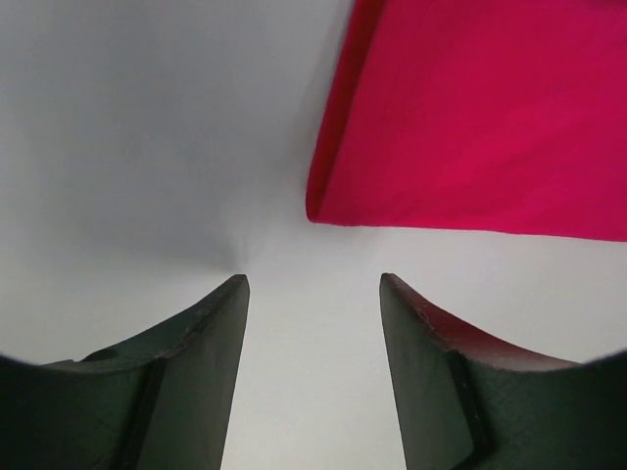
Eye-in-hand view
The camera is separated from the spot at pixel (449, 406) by 73 mm.
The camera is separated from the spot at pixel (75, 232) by 131 mm.
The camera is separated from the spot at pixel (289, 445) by 239 mm.
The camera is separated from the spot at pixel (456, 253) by 185 mm.
